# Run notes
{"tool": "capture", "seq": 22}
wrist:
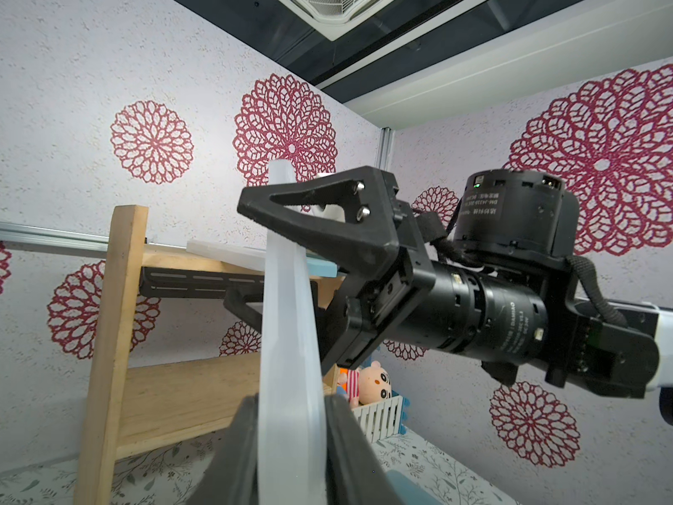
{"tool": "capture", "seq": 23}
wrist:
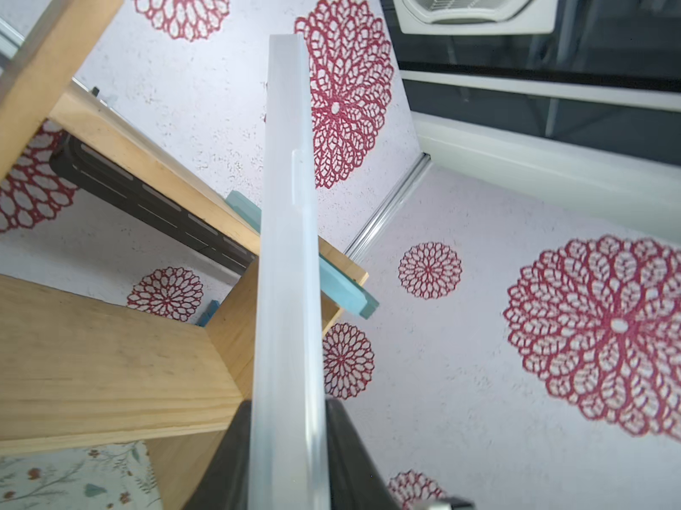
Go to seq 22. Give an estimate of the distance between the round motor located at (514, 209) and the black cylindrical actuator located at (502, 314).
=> 0.064 m.
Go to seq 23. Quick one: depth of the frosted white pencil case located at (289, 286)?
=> 0.082 m.
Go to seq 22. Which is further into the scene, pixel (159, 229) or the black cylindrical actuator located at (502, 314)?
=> Pixel (159, 229).
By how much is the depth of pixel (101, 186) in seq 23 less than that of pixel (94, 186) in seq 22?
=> 0.174 m.
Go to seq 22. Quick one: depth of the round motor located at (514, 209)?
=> 0.197 m.
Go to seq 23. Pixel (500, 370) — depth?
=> 0.743 m.
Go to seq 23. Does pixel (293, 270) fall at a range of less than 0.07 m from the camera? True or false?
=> False.
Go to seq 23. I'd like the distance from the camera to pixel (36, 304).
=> 0.252 m.
